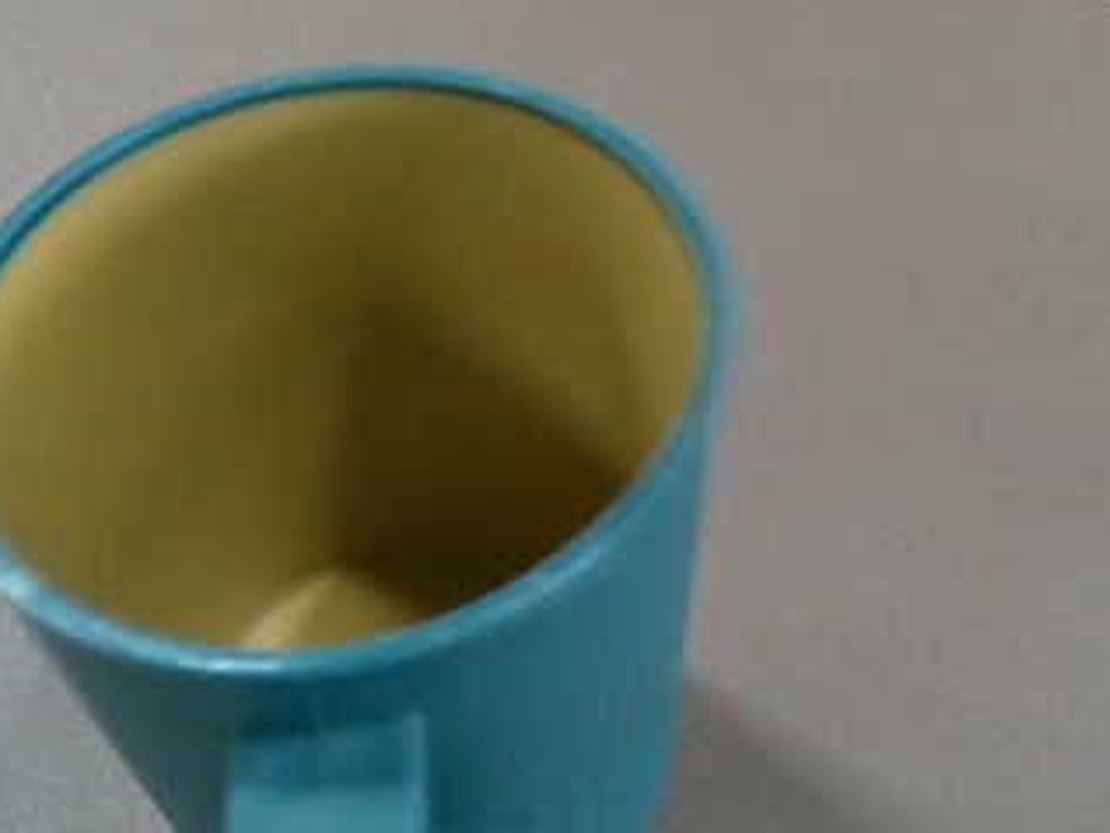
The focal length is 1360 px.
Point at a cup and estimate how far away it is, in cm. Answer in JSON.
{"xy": [323, 390], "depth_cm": 19.6}
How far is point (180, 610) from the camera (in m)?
0.199
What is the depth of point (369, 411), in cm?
20.1
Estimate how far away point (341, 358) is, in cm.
19.1
